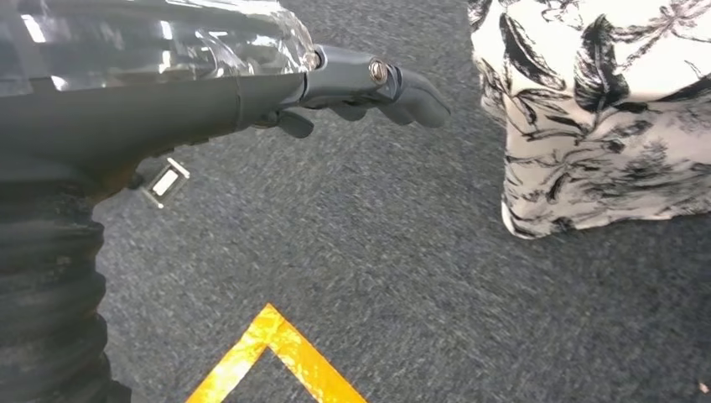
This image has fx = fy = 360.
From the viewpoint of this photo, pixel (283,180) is 27.5 in away.
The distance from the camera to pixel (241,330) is 25.9 in.
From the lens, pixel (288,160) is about 27.9 in away.
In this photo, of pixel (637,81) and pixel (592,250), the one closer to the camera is pixel (637,81).
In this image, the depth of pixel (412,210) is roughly 24.6 in.
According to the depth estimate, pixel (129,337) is 27.7 in from the camera.
